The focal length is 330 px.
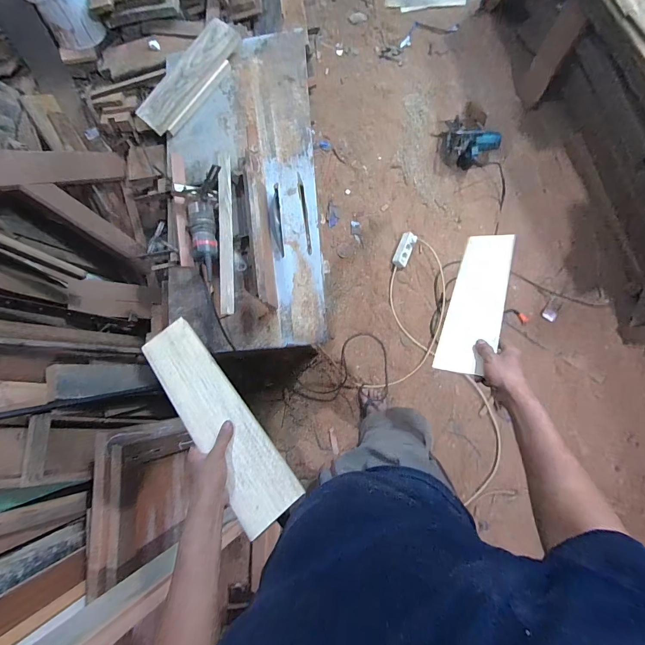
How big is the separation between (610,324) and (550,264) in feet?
1.12

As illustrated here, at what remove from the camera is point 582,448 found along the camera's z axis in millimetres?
1391

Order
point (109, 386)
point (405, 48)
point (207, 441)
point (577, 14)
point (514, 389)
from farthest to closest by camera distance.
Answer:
1. point (405, 48)
2. point (577, 14)
3. point (109, 386)
4. point (207, 441)
5. point (514, 389)

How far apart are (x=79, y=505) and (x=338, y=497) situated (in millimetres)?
1005

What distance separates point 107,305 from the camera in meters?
1.27

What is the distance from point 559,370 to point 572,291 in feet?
1.14

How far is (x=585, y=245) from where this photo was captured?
1.41 m

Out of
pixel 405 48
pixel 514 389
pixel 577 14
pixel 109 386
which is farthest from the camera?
pixel 405 48

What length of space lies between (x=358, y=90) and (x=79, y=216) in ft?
4.91

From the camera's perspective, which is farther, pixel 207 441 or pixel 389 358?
pixel 389 358

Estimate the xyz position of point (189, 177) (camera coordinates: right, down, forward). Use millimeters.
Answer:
(-434, -473, 1080)

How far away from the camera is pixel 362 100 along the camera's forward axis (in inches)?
69.79

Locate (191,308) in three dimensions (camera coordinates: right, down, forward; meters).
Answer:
(-0.425, -0.044, 1.077)

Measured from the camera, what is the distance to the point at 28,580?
0.85 metres

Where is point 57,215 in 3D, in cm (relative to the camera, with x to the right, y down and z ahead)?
(-92.9, -37.3, 116.1)

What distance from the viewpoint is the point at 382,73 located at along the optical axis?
1.77m

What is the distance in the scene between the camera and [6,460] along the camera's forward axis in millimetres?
854

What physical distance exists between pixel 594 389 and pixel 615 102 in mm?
1130

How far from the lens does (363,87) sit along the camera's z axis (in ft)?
5.87

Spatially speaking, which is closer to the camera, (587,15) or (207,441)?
(207,441)

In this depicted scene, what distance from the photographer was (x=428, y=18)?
183.2cm

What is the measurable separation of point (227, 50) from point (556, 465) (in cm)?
149.8

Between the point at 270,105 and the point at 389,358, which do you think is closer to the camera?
the point at 270,105
